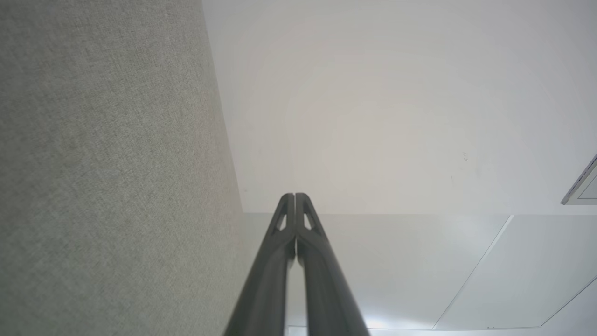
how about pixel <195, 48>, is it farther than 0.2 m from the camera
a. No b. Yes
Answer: b
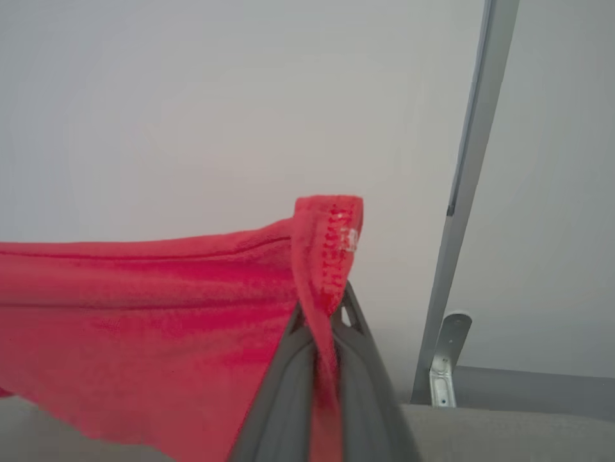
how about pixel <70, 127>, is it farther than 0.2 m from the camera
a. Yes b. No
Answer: a
